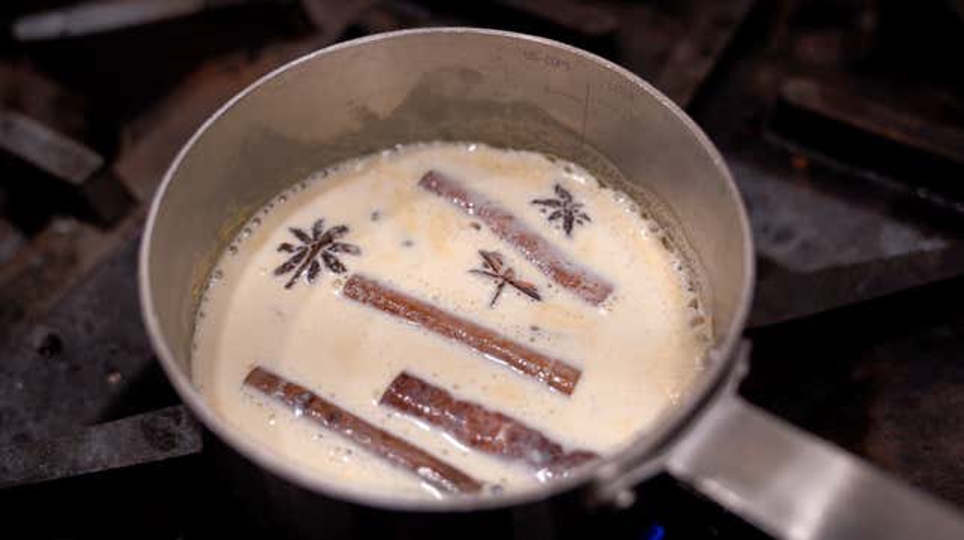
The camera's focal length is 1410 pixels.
Question: Need depth of point (819,171) from the camera.
Answer: 505 millimeters.

Question: What's the depth of the cinnamon stick at (363,433) in this frame?
Answer: 366 millimeters.

Question: please estimate depth for the star anise pod at (314,252)
Answer: 411 millimeters.

Question: The star anise pod at (314,252) is how far from the cinnamon stick at (363,433)?
Answer: 68 millimeters.

Question: At what distance from the camera does point (341,201) appear?
Answer: 429 millimeters.

Question: What's the z-distance of point (891,338) from the camera?
Answer: 449 millimeters.

Question: Along the viewing direction, how far away is point (952,331)?
Answer: 449 millimeters.

